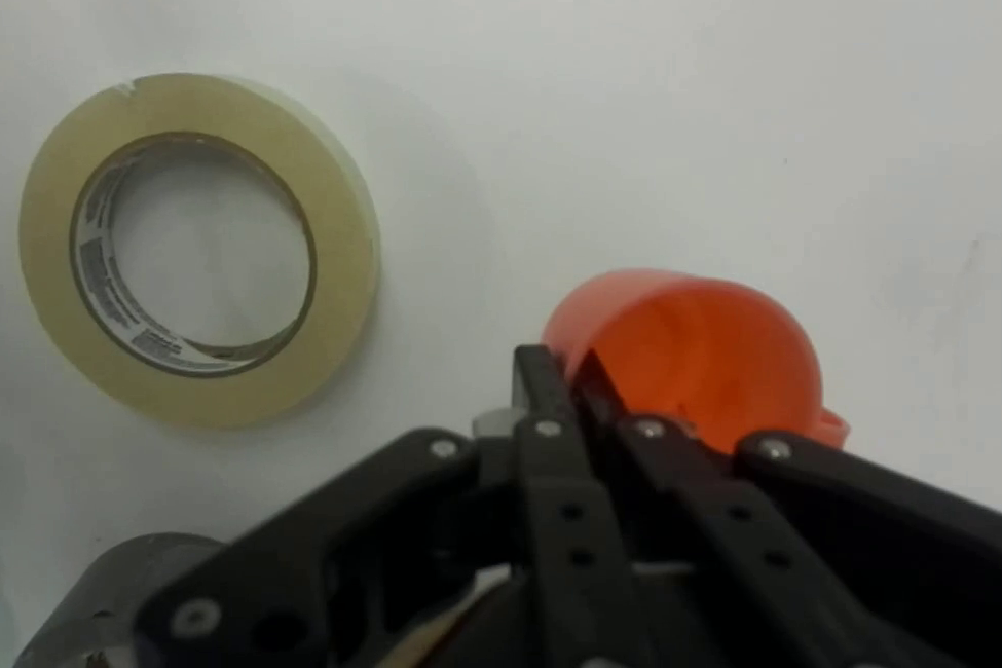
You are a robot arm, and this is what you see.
Which direction, left or right as seen in the image, should the cup seen at (707, 350) be nudged to get it farther from the tan tape seen at (342, 267)?
[1] left
[2] right
Answer:
2
In the image, which direction should the cup seen at (707, 350) be nudged to increase its distance from the tan tape seen at (342, 267), left or right?
[1] right
[2] left
Answer:
1
